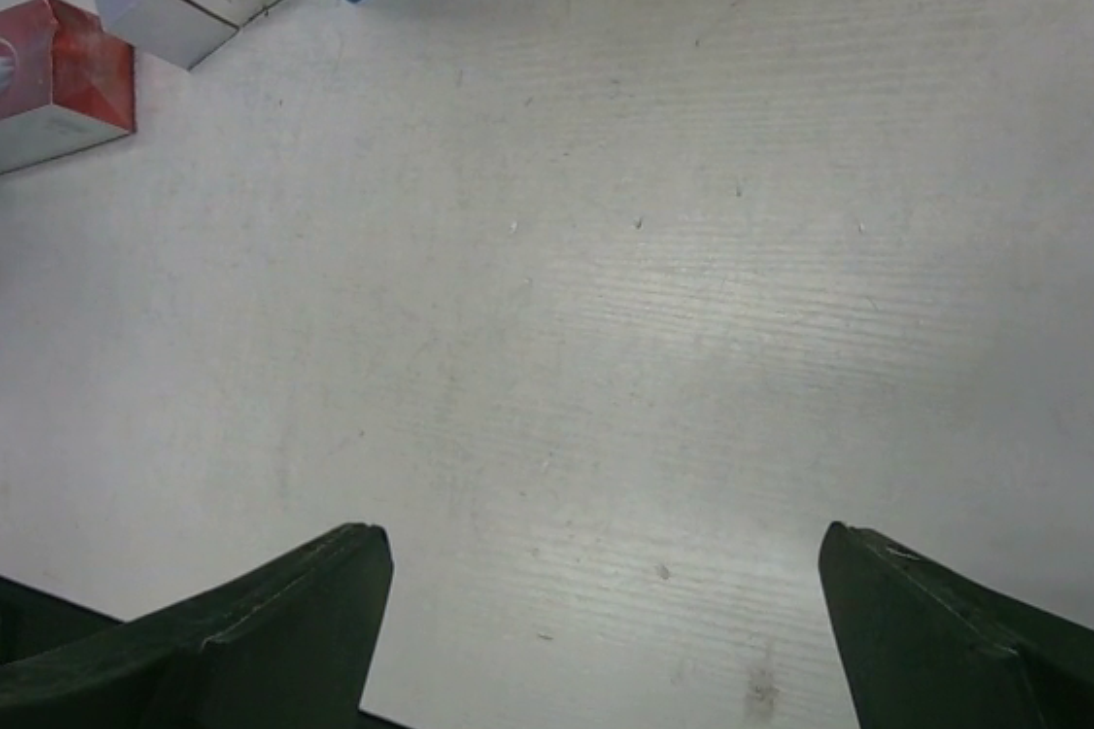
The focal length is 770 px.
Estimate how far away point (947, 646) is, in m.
0.095
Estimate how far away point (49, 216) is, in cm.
41.9
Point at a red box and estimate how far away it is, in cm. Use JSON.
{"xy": [59, 72], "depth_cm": 35.9}
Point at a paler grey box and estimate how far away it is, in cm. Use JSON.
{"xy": [140, 10], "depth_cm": 33.5}
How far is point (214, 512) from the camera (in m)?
0.374
